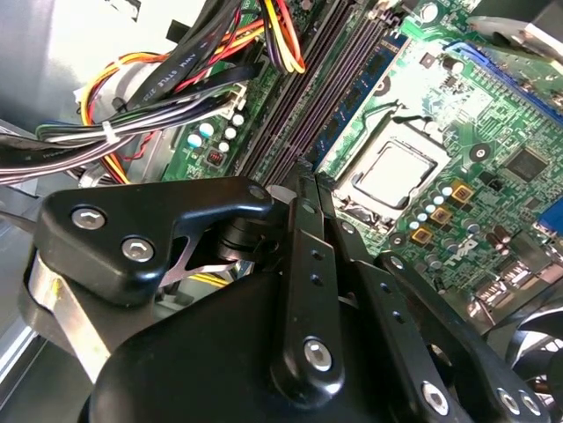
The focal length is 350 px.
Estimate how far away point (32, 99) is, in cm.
20.8
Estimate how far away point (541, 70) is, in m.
0.123
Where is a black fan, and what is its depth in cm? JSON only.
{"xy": [538, 366], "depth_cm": 18.4}
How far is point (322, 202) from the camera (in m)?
0.140
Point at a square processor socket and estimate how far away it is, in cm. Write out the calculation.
Position in the image: (398, 162)
Edges: (365, 207), (421, 132)
Apparent span = √((421 - 365)² + (207 - 132)²) = 94 px
True span ≈ 5.4 cm
Depth = focal length · true span / apparent span = 350 · 5.4 / 94 = 20.1 cm
